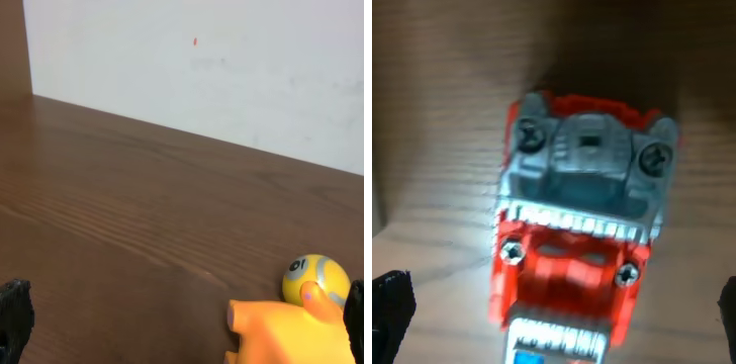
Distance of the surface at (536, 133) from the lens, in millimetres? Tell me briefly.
Roughly 103 mm.
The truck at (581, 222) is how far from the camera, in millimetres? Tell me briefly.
It's 103 mm away.
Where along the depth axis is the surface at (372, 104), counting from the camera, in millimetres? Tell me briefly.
That's 167 mm.
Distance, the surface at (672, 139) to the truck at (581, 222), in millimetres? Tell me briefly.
~39 mm
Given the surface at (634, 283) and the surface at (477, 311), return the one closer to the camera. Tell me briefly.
Looks like the surface at (634, 283).
